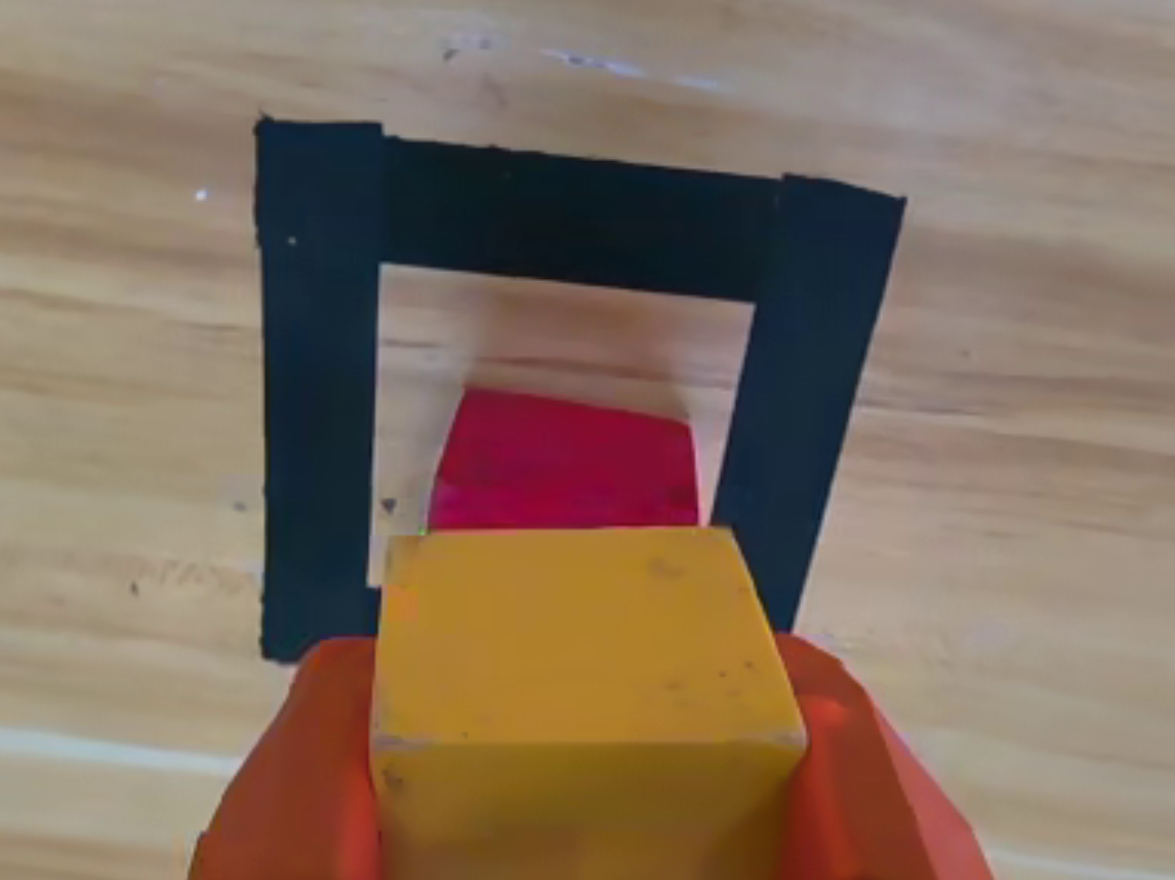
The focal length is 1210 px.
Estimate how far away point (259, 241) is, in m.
0.199
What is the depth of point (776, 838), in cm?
12.5
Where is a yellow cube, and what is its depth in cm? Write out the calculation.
Location: (589, 730)
Edges: (373, 750), (801, 750)
Size in pixels = 801 − 373 = 428 px
Real size ≈ 4.2 cm
Distance from the camera = focal length × real size ÷ size in pixels = 1210 × 4.2 ÷ 428 = 11.9 cm
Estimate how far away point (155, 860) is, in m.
0.274
